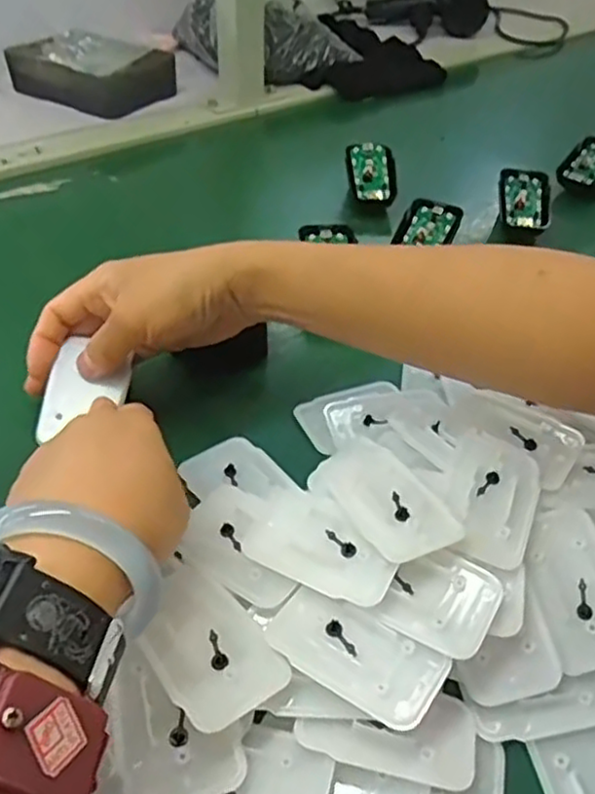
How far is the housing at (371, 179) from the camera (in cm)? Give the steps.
Endpoints: (371, 142), (371, 206)
Real span ~ 5.7 cm
Span in the image = 206 - 142 = 64 px
Focal length ~ 690 px
Depth = focal length * real span / span in the image = 690 * 5.7 / 64 = 61.5 cm
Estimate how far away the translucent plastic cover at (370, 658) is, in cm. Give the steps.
Endpoints: (275, 615), (433, 700)
Real span ~ 7.1 cm
Span in the image = sqrt((433 - 275)**2 + (700 - 615)**2) = 179 px
Depth = focal length * real span / span in the image = 690 * 7.1 / 179 = 27.4 cm
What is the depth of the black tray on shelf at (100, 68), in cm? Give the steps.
Endpoints: (4, 51), (176, 94)
Real span ~ 19.9 cm
Span in the image = sqrt((176 - 4)**2 + (94 - 51)**2) = 177 px
Depth = focal length * real span / span in the image = 690 * 19.9 / 177 = 77.6 cm
